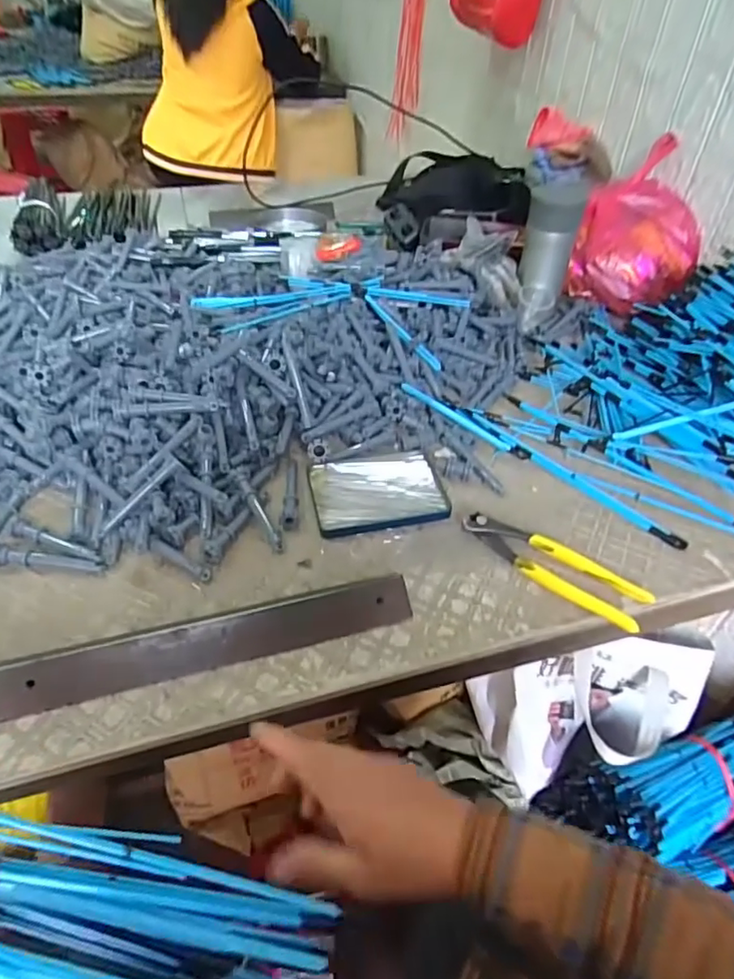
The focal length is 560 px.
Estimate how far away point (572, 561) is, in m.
0.485
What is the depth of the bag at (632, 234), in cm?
81.5
